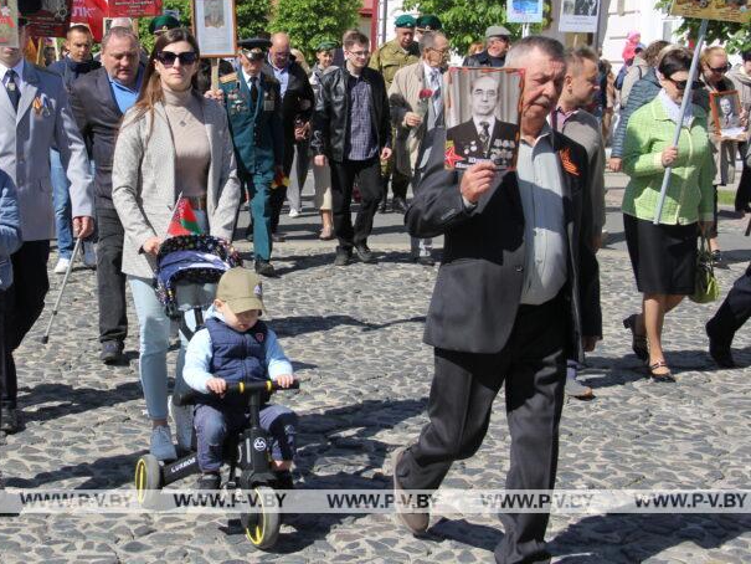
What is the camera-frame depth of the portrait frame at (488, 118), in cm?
425.4
